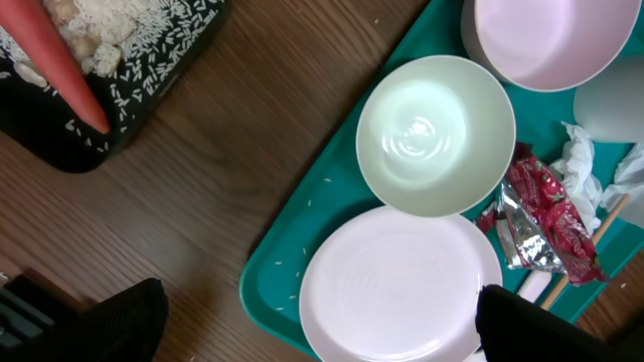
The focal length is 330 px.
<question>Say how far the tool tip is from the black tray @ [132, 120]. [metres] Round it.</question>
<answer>The gap between the jaw tips and the black tray @ [132, 120] is about 0.24 metres.</answer>
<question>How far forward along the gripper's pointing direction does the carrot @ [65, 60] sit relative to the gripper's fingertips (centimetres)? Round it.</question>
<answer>The forward distance from the fingertips along the gripper's pointing direction to the carrot @ [65, 60] is 17 centimetres.</answer>
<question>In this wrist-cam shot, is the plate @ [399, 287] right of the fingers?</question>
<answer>Yes</answer>
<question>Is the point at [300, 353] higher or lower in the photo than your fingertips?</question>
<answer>The point at [300, 353] is lower in the photo.</answer>
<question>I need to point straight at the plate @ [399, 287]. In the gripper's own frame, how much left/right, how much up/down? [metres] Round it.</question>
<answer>To center the plate @ [399, 287] on the tool axis, the gripper moves 0.07 metres to the right and 0.15 metres down.</answer>
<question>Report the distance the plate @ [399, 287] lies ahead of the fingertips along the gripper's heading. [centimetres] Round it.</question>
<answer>Only counting the approach direction, the plate @ [399, 287] is forward of the fingertip plane by 16 centimetres.</answer>
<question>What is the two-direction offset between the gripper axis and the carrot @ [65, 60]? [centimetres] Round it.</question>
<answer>In the gripper's frame, pointing the fingers straight at the carrot @ [65, 60] calls for a shift of 18 centimetres to the left and 5 centimetres up.</answer>
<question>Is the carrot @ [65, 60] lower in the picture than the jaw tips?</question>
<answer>No.</answer>
